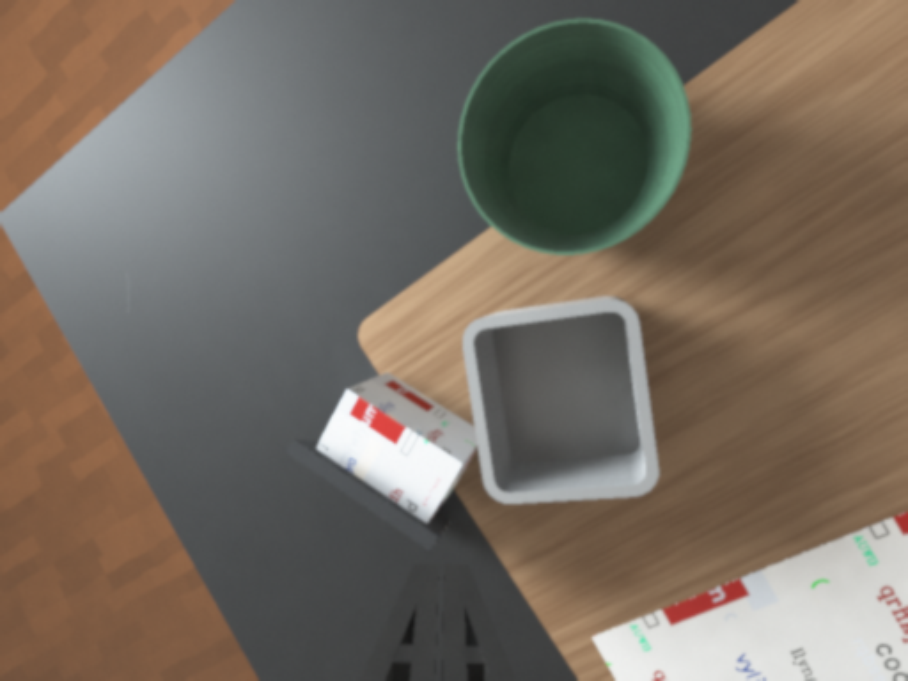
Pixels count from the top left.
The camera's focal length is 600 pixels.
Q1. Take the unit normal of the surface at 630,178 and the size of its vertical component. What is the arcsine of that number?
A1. 90°.

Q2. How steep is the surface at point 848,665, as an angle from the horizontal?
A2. 0°.

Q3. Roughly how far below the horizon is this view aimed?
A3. 74°.

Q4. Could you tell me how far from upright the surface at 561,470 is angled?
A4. 0°.

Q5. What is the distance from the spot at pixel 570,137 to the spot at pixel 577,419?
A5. 14.7 centimeters.

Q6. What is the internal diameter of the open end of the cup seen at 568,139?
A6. 9.2 centimeters.

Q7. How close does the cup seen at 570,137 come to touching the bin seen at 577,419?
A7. 2.2 centimeters.

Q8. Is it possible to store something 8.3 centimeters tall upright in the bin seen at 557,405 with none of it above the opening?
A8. No.

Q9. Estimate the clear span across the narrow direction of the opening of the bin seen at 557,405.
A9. 6.9 centimeters.

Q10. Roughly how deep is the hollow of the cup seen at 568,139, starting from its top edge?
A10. 6.0 centimeters.

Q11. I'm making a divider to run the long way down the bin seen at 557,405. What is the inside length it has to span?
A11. 7.9 centimeters.

